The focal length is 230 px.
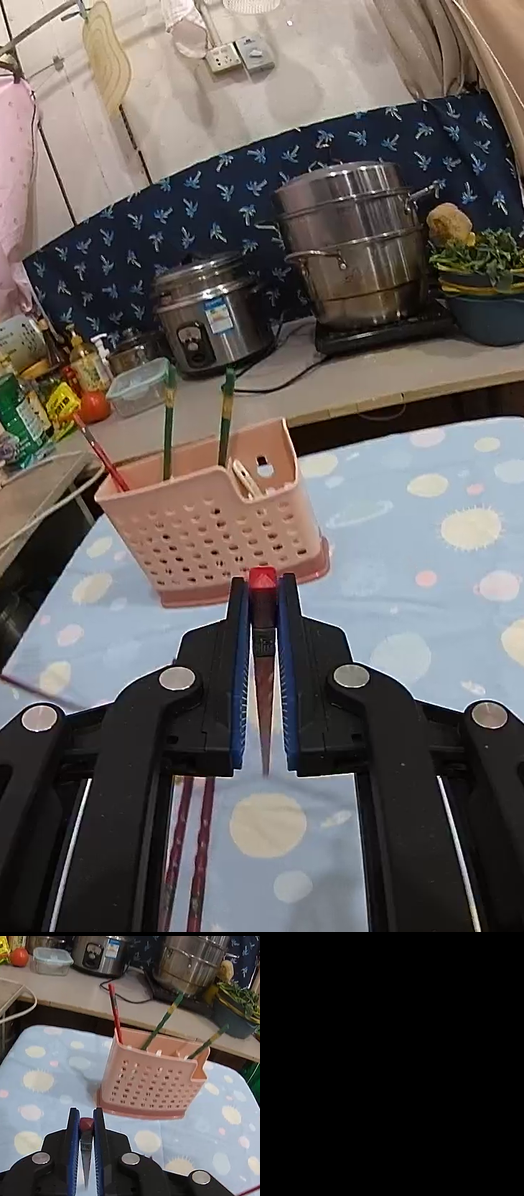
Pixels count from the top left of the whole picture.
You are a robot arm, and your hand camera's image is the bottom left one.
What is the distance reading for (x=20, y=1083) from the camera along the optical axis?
398mm

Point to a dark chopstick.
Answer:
[86, 1123]

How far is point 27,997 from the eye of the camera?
1.937 ft

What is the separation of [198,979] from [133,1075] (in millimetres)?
633

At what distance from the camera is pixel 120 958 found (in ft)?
2.841

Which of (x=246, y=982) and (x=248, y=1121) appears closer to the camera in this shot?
(x=248, y=1121)

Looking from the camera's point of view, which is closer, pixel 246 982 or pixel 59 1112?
pixel 59 1112

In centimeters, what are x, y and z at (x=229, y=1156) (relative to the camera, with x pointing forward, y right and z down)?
(41.3, 21.1, 18.4)

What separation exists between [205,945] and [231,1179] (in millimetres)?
750

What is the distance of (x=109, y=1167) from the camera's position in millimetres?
74

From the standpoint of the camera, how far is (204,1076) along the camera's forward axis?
423 millimetres

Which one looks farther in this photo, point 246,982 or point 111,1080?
point 246,982

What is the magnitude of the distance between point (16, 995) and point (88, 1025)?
251 mm

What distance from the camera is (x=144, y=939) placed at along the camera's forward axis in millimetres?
1058

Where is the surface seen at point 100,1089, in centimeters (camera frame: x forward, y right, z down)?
(45.7, -5.9, 4.8)

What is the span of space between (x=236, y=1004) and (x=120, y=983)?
47.8cm

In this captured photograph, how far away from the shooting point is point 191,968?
2.569 ft

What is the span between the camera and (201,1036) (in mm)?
750
